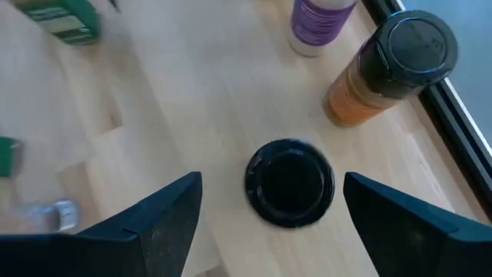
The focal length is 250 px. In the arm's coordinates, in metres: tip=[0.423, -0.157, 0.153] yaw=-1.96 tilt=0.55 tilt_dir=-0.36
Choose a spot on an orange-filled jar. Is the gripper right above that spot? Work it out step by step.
Orange-filled jar: at (405, 58)
Going straight down, the gripper lands at: (272, 183)
Error right in the image ≈ 0.070 m
Error up in the image ≈ 0.063 m
Image right, in the arm's axes = (cos(yaw), sin(yaw)) = (cos(-1.96), sin(-1.96)) = (-0.379, -0.925)
Image up, in the arm's axes = (-sin(yaw), cos(yaw)) = (0.925, -0.379)
Move = error right × image right + error up × image up = 0.070 × (-0.379, -0.925) + 0.063 × (0.925, -0.379) = (0.032, -0.089) m
New position = tip + move = (0.423, -0.157) + (0.032, -0.089) = (0.455, -0.246) m
Distance to move = √(0.032² + (-0.089)²) = 0.095 m
Lined up (within 0.02 m)? 0.095 ≥ 0.02, so no
